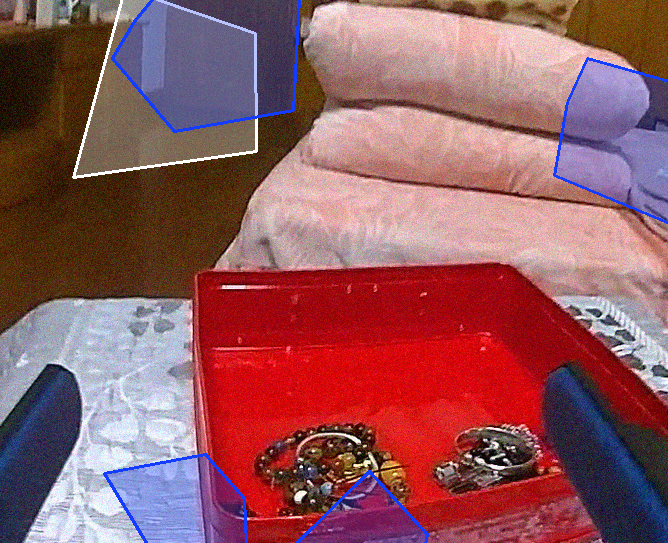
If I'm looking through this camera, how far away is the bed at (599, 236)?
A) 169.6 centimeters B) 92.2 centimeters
B) 92.2 centimeters
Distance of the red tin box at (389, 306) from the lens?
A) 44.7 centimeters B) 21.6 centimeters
A) 44.7 centimeters
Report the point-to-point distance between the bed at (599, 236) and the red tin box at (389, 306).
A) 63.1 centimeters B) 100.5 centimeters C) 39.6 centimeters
A) 63.1 centimeters
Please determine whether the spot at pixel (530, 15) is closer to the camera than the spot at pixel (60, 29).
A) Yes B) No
A) Yes
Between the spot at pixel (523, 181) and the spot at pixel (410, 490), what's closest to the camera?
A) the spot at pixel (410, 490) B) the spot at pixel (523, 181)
A) the spot at pixel (410, 490)
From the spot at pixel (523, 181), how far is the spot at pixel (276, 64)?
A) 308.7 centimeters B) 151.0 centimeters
A) 308.7 centimeters
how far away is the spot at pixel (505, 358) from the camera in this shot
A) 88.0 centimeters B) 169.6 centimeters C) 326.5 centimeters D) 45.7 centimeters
D) 45.7 centimeters
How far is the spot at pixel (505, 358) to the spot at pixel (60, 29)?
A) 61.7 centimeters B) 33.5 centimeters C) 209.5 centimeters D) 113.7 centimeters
C) 209.5 centimeters
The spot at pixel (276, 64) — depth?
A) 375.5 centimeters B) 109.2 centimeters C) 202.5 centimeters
A) 375.5 centimeters
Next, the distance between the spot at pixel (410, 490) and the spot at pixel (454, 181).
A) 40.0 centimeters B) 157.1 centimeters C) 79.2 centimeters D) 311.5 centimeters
C) 79.2 centimeters
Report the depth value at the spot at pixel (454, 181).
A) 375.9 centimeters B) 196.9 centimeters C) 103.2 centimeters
C) 103.2 centimeters
